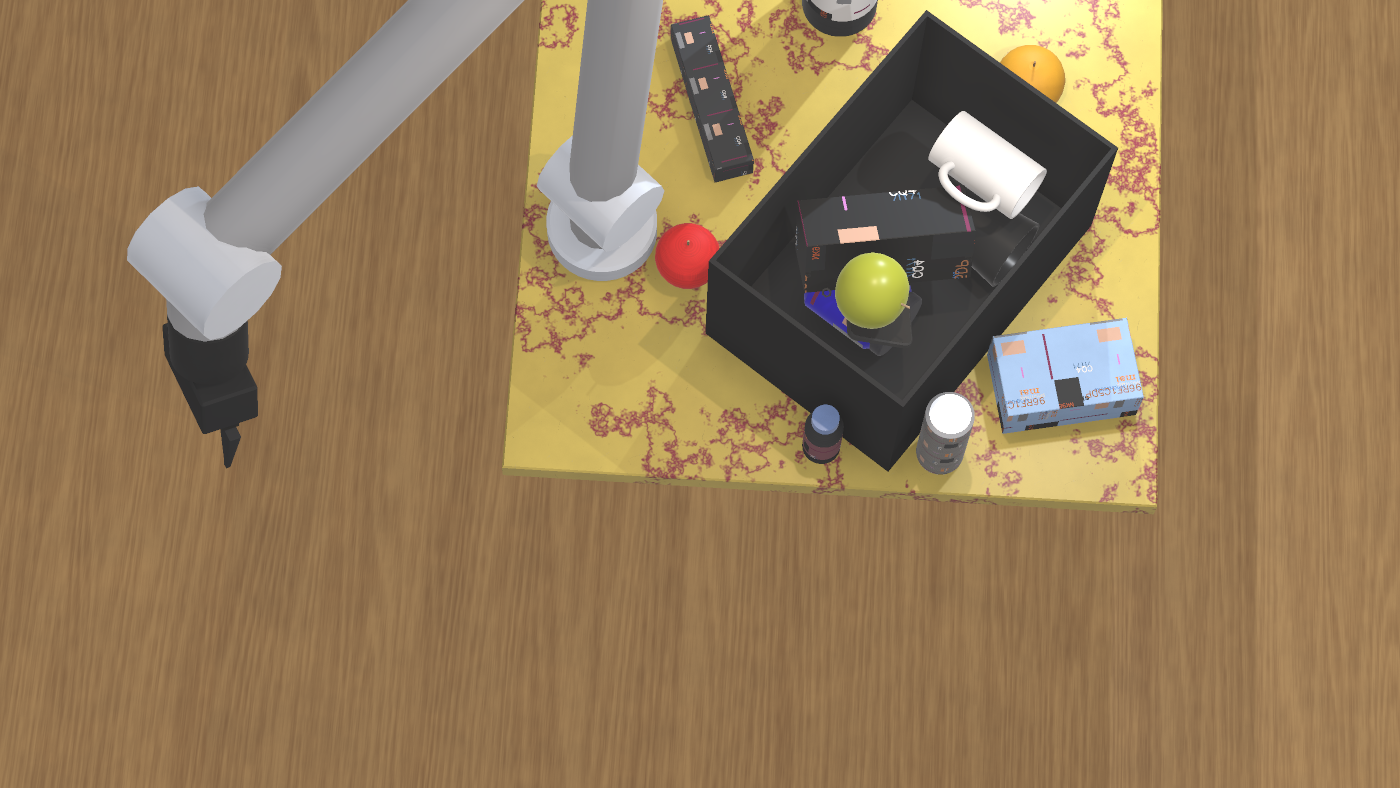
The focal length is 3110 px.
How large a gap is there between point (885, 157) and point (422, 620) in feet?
3.593

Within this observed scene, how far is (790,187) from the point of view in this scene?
336.8cm

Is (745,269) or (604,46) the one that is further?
(745,269)

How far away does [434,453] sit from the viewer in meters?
4.363

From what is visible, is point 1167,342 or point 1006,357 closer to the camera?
point 1006,357

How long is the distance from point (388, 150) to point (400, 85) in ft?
5.752

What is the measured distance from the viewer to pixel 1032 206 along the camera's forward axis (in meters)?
3.555

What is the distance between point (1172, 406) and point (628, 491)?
0.779 meters

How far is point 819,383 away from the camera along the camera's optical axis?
3367mm

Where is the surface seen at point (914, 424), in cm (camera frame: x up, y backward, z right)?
(-3.3, -338.8, 23.4)

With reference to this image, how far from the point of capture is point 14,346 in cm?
440.7

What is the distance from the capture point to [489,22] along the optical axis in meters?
2.777

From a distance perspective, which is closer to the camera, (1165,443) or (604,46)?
(604,46)

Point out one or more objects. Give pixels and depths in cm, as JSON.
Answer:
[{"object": "can", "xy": [945, 432], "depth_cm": 332.5}, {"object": "box", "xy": [887, 229], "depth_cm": 335.7}]

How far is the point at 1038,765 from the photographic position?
13.870 feet

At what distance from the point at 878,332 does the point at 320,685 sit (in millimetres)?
1222

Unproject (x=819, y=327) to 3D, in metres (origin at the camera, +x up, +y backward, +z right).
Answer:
(0.075, -3.502, 0.135)

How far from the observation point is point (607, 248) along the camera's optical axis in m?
3.417
